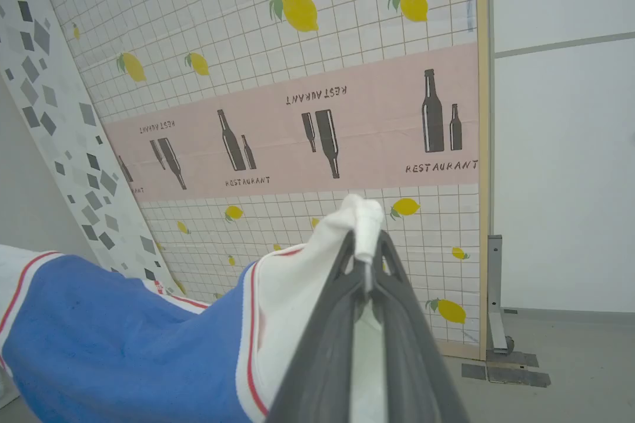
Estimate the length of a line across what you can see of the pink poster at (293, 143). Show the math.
Physical size ≈ 30.3 cm
Edge pixels: (290, 81), (297, 191)
Size in the image = √((297 - 290)² + (191 - 81)²) = 110 px
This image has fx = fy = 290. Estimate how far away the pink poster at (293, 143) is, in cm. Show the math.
Distance = focal length · physical size / size in the image = 290 · 30.3 / 110 = 79.9 cm
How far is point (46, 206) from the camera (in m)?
1.234
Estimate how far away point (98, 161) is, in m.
1.093
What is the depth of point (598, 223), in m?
0.835
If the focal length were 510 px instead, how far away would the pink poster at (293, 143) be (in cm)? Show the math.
Distance = focal length · physical size / size in the image = 510 · 30.3 / 110 = 140.5 cm
